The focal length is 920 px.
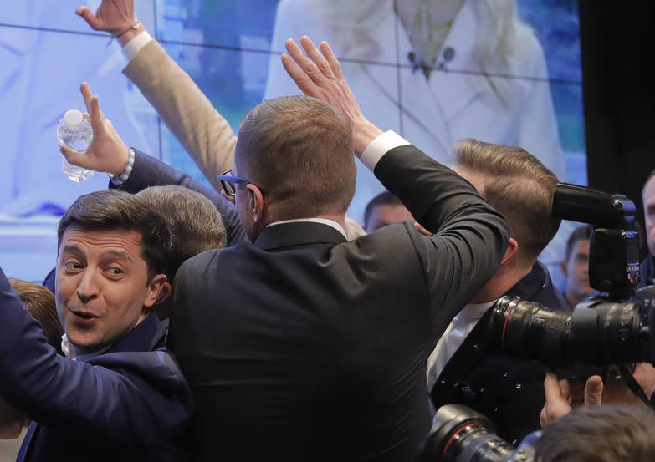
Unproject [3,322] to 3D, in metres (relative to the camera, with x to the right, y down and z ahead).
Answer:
(-0.46, 0.13, 1.30)

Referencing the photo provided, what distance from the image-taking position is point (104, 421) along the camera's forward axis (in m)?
1.35

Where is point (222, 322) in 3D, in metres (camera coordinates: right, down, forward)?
(-0.17, 0.15, 1.46)

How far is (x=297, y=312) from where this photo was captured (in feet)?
4.71

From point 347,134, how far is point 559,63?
12.9 ft

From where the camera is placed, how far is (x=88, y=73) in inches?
148

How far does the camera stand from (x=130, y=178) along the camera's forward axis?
6.73ft

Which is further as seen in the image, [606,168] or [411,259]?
[606,168]

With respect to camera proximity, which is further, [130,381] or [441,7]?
[441,7]

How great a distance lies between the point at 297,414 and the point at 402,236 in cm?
34

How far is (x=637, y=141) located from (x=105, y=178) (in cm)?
320

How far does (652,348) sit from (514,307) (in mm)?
270

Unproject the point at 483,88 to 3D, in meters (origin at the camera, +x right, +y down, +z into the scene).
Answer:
(0.81, -0.74, 4.87)

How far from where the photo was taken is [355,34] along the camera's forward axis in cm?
449

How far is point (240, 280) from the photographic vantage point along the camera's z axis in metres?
1.47

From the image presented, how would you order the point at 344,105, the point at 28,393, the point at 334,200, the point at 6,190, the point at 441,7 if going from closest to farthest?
the point at 28,393
the point at 334,200
the point at 344,105
the point at 6,190
the point at 441,7

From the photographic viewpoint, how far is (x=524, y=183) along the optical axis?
1.97 metres

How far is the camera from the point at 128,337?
5.26 ft

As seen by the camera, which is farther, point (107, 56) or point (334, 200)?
point (107, 56)

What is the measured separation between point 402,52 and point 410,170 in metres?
3.03

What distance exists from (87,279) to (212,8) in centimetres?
274

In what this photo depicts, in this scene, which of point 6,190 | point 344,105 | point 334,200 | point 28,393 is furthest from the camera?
point 6,190

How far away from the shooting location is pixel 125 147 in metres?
2.03
